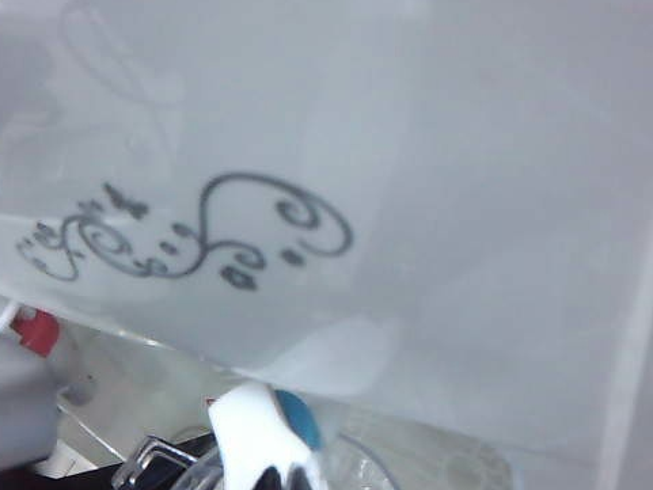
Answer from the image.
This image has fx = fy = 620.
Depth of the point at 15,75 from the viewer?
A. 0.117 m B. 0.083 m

B. 0.083 m

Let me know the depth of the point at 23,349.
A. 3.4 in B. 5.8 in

B. 5.8 in

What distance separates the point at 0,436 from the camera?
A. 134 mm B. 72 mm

A. 134 mm

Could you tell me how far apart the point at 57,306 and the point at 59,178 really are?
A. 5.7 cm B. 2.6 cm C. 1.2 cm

A. 5.7 cm

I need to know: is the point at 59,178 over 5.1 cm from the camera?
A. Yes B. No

A. Yes

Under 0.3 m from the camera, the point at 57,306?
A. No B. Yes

B. Yes

